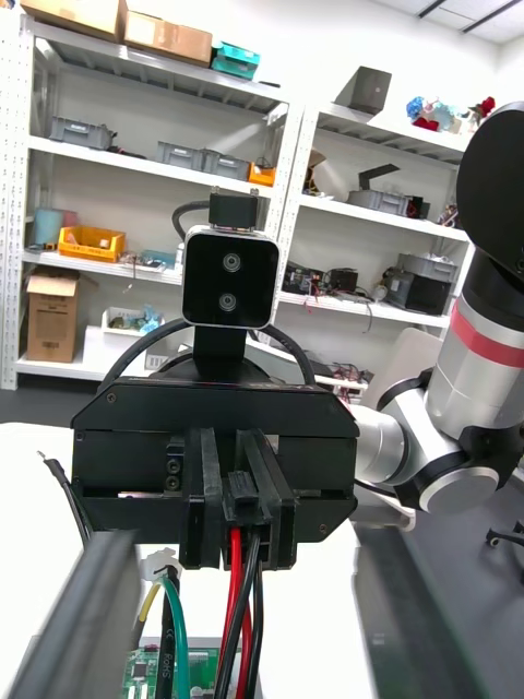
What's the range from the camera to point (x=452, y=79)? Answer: 270.6 cm
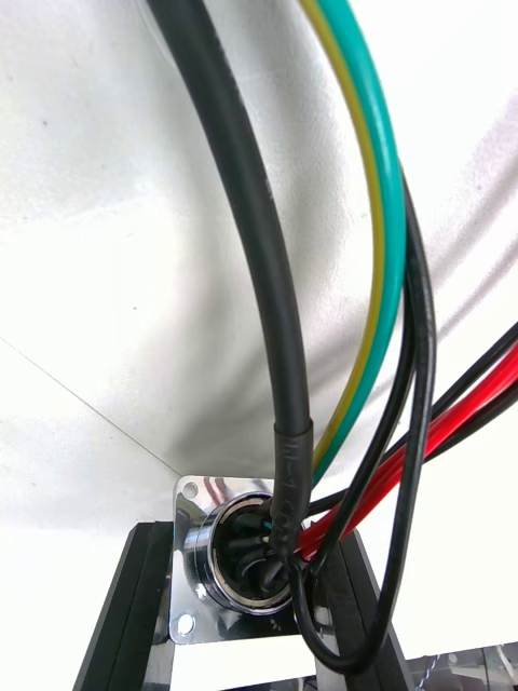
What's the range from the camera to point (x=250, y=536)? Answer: 9.4 cm
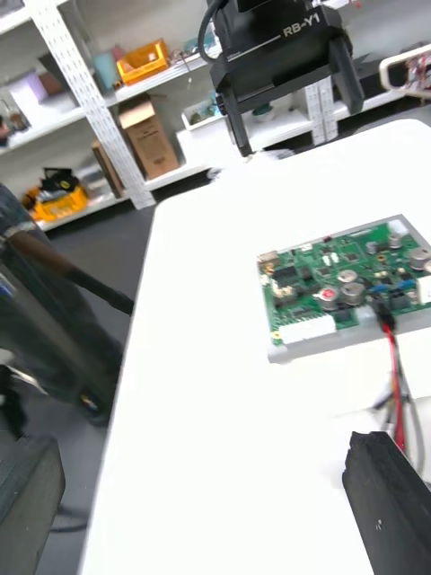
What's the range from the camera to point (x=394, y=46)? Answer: 253.1 cm
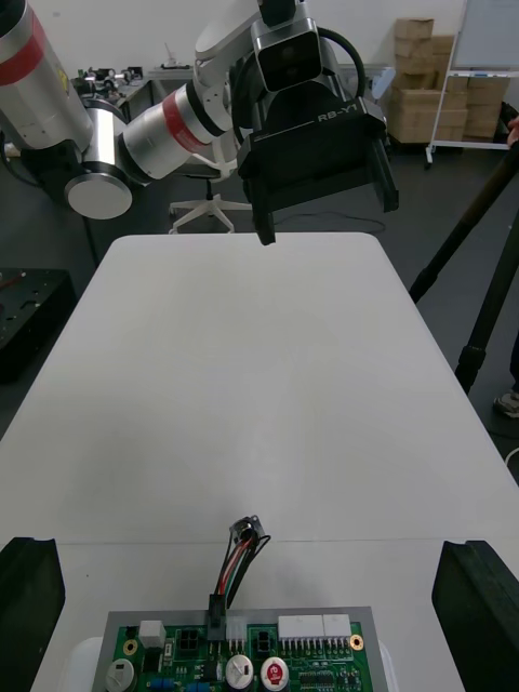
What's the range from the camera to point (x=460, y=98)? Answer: 374.9 cm
